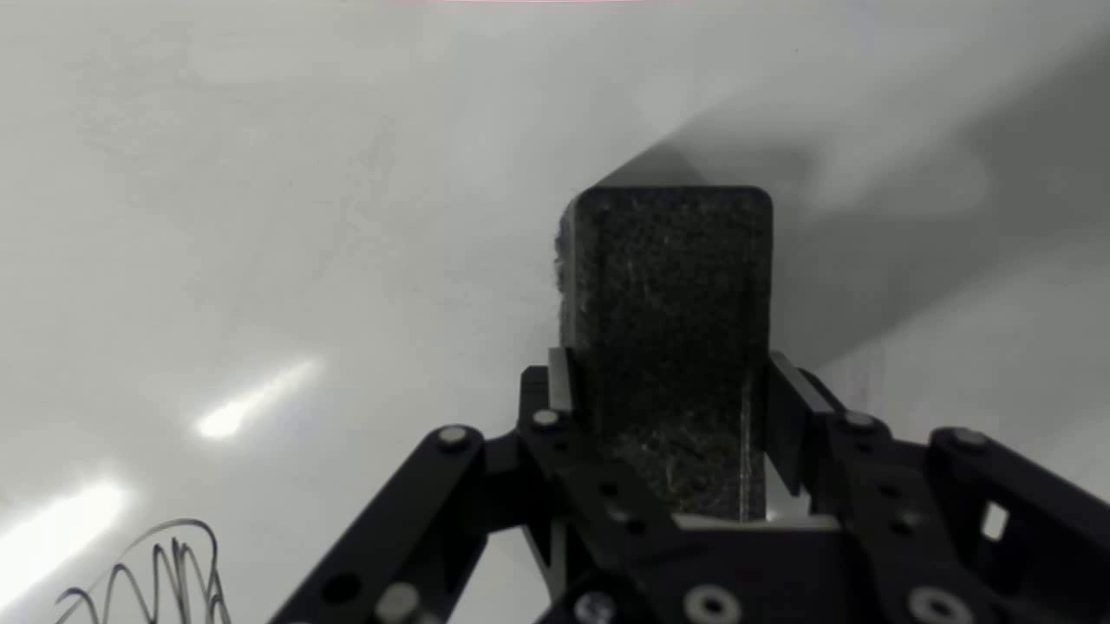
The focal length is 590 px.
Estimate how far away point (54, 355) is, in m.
0.168
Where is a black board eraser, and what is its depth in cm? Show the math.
Pixel: (672, 277)
Opposite edges: (571, 353), (767, 353)
Size in pixels = 767 − 571 = 196 px
Actual size ≈ 4.9 cm
Distance = focal length × actual size ÷ size in pixels = 590 × 4.9 ÷ 196 = 14.8 cm
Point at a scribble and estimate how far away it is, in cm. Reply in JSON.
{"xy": [178, 572], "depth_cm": 17.9}
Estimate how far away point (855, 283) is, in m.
0.178
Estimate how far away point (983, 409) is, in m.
0.184
